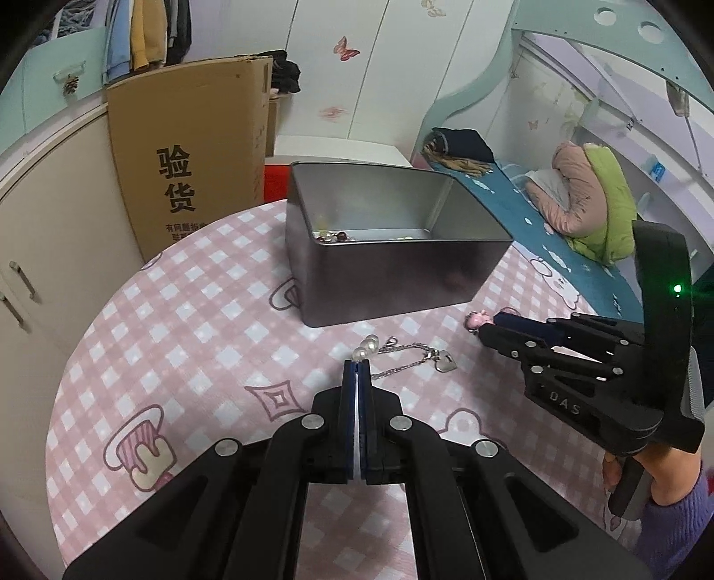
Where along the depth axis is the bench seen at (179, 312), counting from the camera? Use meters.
Looks like 0.158 meters.
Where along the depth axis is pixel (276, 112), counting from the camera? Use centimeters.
Estimated at 86.2 centimeters.
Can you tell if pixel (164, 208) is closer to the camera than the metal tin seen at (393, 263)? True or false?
False
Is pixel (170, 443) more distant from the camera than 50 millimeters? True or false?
True
